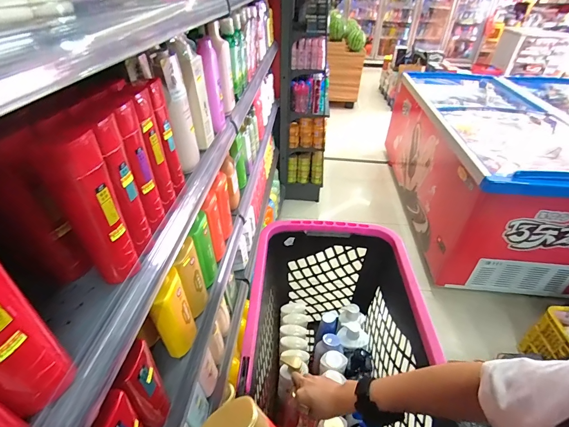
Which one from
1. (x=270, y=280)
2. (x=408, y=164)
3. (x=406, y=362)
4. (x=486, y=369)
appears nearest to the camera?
(x=486, y=369)

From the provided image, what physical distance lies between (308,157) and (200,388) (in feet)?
5.690

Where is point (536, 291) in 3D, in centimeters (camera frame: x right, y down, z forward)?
(135.2, 41.5, 165.4)

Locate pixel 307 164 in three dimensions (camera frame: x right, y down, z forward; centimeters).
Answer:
(17.1, -36.4, 228.3)

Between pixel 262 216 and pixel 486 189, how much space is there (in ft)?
3.383

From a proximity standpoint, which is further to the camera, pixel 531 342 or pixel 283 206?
pixel 283 206

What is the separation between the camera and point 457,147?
5.483ft

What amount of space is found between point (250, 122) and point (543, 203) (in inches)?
50.98

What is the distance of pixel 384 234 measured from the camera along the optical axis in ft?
2.759

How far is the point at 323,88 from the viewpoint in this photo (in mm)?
1970

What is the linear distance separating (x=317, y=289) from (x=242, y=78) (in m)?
0.720

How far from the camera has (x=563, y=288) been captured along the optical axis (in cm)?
160.9

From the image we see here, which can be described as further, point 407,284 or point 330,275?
point 330,275

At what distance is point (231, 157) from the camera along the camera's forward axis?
101.0 cm

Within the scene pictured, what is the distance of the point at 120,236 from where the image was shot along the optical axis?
0.379m

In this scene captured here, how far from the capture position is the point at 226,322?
40.98 inches

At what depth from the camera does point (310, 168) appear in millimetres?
2301

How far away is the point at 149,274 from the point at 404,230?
2.041 meters

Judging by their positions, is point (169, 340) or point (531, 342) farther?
point (531, 342)

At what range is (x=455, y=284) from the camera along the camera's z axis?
5.592 ft

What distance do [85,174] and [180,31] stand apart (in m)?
0.358

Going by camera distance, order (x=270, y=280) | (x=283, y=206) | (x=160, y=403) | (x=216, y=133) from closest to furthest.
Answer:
(x=160, y=403) → (x=216, y=133) → (x=270, y=280) → (x=283, y=206)

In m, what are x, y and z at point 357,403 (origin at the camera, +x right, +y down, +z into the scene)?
(0.118, 0.307, 0.498)
